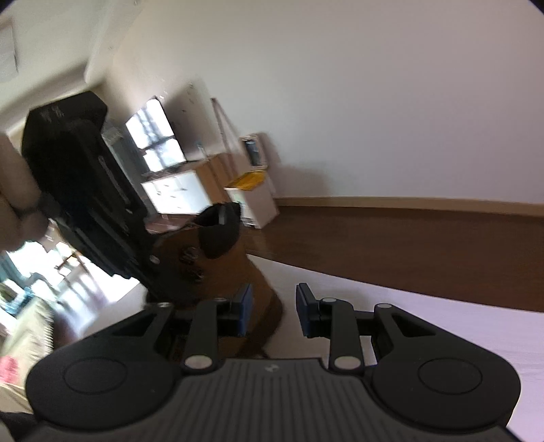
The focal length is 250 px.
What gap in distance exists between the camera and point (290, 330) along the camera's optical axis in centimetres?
28.5

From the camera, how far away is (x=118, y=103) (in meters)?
2.811

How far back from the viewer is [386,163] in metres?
1.373

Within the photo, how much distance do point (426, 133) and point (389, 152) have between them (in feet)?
0.887

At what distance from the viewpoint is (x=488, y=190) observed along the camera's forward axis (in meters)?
1.010

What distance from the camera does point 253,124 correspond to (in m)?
1.805

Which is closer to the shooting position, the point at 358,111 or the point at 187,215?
the point at 358,111

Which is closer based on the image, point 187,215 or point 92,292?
point 92,292

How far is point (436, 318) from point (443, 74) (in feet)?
4.086

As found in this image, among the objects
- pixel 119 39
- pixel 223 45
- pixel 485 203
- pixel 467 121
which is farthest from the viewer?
pixel 119 39

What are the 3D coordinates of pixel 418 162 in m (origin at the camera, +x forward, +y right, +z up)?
(1.227, 0.829, 0.397)

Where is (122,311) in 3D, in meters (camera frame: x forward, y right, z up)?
(0.447, -0.318, -0.168)

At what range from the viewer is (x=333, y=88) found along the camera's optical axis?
1.265 m

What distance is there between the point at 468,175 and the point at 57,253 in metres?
4.510

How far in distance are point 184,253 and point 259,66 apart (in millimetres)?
1679

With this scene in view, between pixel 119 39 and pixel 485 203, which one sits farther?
pixel 119 39

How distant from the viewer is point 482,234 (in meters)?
0.982

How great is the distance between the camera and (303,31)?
1.106m

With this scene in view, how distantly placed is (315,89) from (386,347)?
61.79 inches

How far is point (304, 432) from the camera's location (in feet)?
0.122

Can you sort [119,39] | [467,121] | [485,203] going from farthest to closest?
[119,39], [485,203], [467,121]

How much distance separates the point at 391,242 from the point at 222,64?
169.3 centimetres

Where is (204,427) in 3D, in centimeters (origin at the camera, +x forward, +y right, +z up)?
(3.7, -1.3, -3.8)
